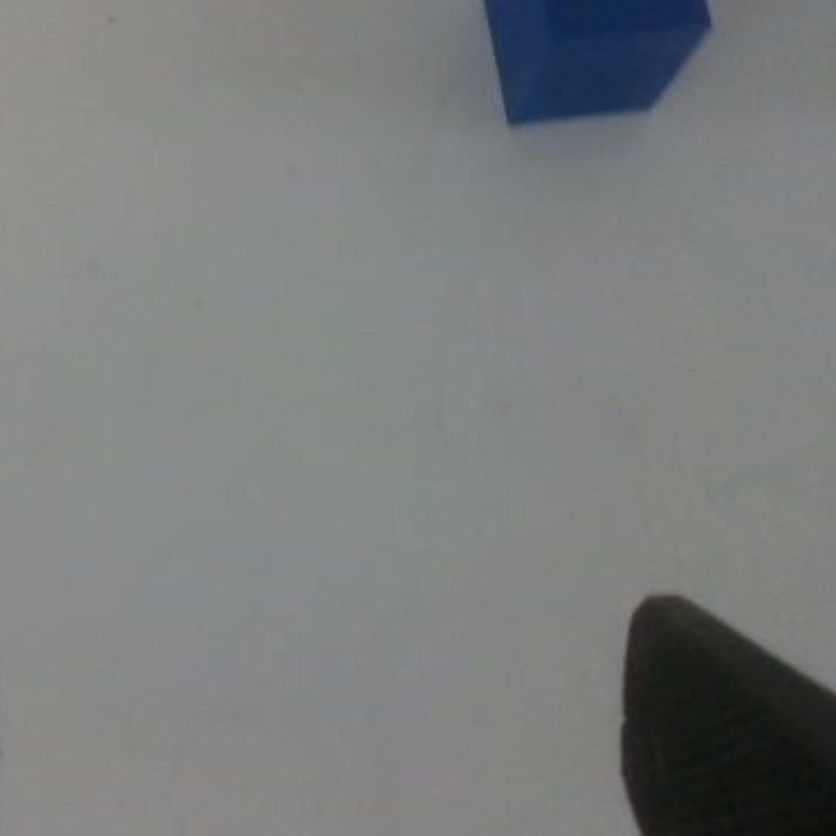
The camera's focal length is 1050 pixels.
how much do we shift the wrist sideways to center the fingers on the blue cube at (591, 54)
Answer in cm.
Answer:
9.2 cm right
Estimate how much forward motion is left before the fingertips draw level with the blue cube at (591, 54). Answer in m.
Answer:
0.245 m
